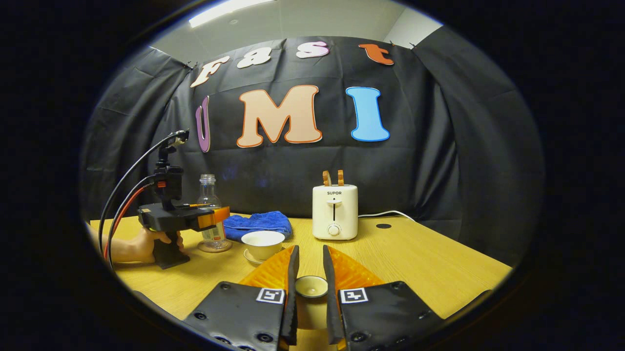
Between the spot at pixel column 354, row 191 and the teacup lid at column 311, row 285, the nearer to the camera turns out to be the teacup lid at column 311, row 285.
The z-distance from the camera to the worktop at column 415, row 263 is 9.0 in.
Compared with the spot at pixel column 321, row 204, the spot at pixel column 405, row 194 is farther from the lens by 7.0 in.
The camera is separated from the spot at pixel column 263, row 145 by 25.5 in.
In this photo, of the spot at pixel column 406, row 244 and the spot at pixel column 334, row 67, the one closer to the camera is the spot at pixel column 406, row 244.
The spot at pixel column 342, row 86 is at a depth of 24.0 in.
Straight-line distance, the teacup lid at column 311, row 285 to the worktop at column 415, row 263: 10.7 in.
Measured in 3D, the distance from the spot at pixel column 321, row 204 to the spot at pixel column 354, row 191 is 3.8 in.
